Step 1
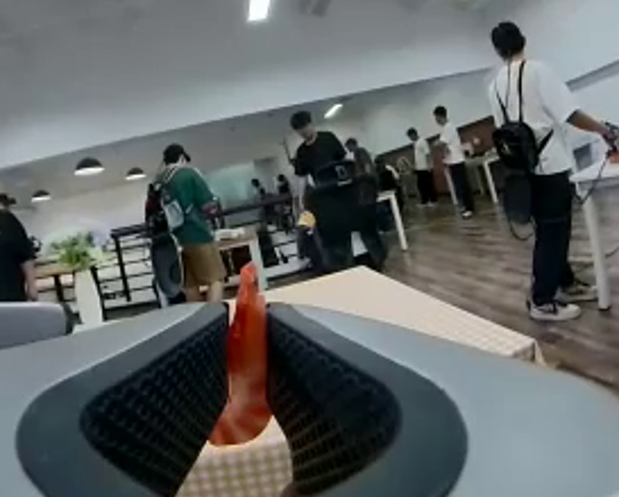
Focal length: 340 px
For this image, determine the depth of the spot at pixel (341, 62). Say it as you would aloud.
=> four hundred eleven centimetres
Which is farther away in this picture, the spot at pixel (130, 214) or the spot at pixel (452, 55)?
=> the spot at pixel (130, 214)
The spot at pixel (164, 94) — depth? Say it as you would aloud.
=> three hundred sixty-six centimetres
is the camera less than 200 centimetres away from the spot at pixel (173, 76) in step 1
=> no
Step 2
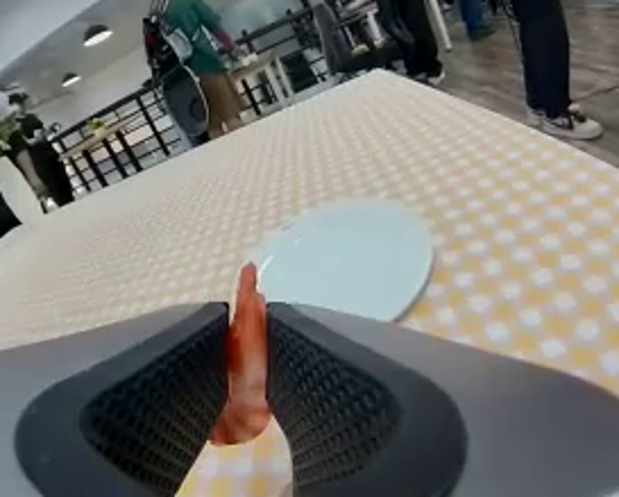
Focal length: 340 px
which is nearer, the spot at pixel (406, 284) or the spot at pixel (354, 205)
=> the spot at pixel (406, 284)
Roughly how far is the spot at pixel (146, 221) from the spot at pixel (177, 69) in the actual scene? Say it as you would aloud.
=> one hundred eighty-two centimetres
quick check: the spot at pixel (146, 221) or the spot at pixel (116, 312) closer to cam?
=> the spot at pixel (116, 312)
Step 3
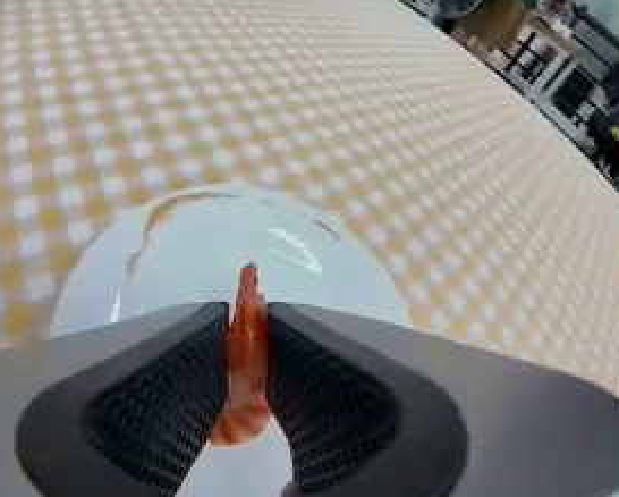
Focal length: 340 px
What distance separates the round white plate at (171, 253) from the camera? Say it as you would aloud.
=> sixteen centimetres
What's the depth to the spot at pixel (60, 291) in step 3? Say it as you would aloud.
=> thirteen centimetres
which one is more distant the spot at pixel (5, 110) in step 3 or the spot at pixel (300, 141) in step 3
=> the spot at pixel (300, 141) in step 3
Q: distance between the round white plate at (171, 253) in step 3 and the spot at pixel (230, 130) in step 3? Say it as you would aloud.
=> ten centimetres
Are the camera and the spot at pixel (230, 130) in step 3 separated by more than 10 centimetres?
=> yes
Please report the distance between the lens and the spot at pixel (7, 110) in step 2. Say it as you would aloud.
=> fifty-seven centimetres
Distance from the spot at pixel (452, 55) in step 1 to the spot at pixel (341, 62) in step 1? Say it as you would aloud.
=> one hundred seventy-seven centimetres
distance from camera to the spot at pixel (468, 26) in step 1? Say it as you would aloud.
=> four hundred forty centimetres
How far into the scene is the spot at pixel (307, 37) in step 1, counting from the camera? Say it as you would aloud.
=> three hundred ninety-six centimetres
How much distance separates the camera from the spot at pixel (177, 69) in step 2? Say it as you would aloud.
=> one hundred eighty-eight centimetres
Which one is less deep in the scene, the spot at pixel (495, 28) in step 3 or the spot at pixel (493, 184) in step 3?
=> the spot at pixel (493, 184) in step 3
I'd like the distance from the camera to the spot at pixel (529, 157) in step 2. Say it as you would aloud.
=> thirty centimetres
